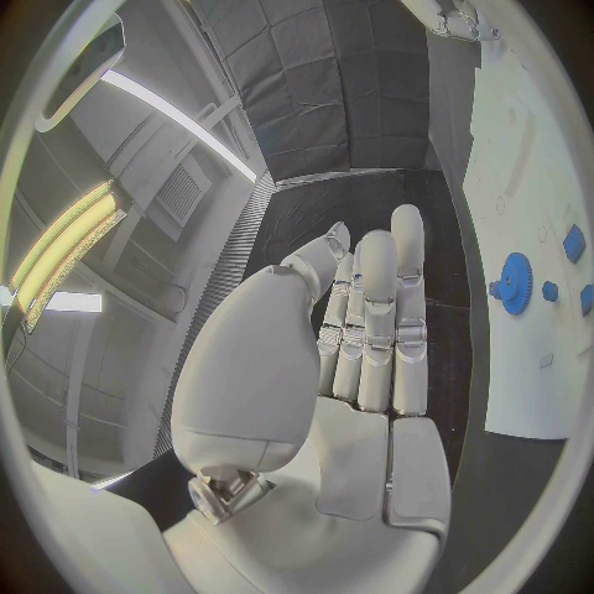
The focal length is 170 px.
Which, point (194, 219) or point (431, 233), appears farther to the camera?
point (194, 219)

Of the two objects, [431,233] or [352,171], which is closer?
[431,233]

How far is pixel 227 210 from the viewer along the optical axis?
1758 mm

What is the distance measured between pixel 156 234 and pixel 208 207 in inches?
25.97

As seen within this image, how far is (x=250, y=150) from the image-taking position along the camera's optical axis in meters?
2.146

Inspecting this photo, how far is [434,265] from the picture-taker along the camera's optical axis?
2.427 ft

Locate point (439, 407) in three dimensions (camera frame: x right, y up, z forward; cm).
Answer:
(58.7, -37.4, 49.9)

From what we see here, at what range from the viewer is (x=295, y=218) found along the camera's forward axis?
4.014 feet

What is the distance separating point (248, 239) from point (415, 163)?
60.54 inches

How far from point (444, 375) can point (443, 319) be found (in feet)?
0.714

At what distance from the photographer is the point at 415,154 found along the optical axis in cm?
100.2

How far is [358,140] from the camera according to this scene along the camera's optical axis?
107.5 cm

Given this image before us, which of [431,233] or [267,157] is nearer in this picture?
[431,233]

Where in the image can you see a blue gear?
(511, 280)

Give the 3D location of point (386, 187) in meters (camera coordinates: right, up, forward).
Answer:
(0.646, 0.659, 1.061)

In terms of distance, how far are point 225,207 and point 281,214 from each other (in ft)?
3.052

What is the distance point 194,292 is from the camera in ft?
4.579

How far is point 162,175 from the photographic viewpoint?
1132 mm
